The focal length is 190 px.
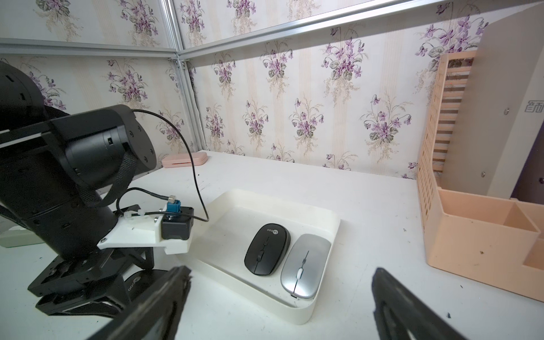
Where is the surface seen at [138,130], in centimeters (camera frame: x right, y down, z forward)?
(-14.5, -3.8, 20.5)

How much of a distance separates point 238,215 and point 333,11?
51.4 cm

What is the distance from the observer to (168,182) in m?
0.626

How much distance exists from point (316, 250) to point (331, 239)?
44 millimetres

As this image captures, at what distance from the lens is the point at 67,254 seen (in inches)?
7.72

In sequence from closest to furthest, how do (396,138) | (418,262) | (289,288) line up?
1. (289,288)
2. (418,262)
3. (396,138)

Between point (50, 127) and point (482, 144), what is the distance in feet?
1.772

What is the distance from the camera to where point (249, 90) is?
707 mm

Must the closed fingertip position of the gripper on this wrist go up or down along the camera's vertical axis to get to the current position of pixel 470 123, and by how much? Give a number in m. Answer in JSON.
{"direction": "up", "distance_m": 0.127}

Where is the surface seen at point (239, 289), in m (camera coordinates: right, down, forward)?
(-0.047, 0.156, 0.264)

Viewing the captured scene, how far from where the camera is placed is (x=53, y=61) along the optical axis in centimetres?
51.6

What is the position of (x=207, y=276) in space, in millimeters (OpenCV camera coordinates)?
(-104, 159, 302)

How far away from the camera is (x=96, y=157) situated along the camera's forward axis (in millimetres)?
180

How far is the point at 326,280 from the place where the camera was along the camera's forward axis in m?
0.280

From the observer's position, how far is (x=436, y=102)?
40.3 cm

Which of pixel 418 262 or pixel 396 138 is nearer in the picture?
pixel 418 262

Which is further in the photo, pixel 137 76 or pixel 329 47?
pixel 137 76

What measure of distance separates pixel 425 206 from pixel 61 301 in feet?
1.720

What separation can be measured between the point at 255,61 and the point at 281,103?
158 millimetres

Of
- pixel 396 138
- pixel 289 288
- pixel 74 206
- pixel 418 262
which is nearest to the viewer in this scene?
pixel 74 206

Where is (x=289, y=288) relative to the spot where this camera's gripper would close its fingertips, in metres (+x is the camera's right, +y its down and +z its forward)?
(0.022, 0.105, 0.171)

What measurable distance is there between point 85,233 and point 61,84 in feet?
1.949

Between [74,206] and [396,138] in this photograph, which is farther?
[396,138]

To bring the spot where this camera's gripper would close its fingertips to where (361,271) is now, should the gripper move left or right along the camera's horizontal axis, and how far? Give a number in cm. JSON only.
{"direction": "right", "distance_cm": 13.3}

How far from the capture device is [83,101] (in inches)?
22.67

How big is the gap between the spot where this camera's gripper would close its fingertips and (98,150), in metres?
0.197

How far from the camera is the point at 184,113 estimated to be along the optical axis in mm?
849
